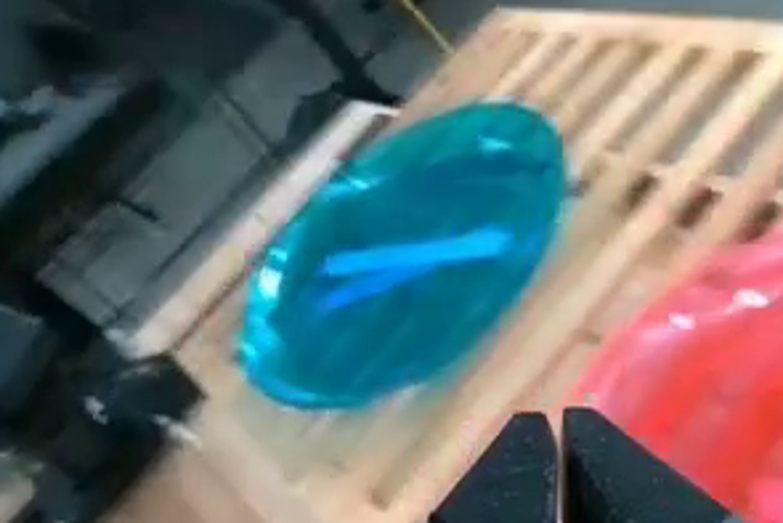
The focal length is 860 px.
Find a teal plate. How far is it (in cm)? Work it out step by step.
Location: (407, 256)
Opposite edges: (271, 393), (545, 119)
Size in pixels = √((545 - 271)² + (393 - 119)²) = 387 px
Actual size ≈ 15.3 cm
Depth = focal length · actual size / size in pixels = 860 · 15.3 / 387 = 34.0 cm
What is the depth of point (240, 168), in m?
3.193
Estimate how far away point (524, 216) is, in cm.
32.7
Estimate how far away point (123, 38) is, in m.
0.340
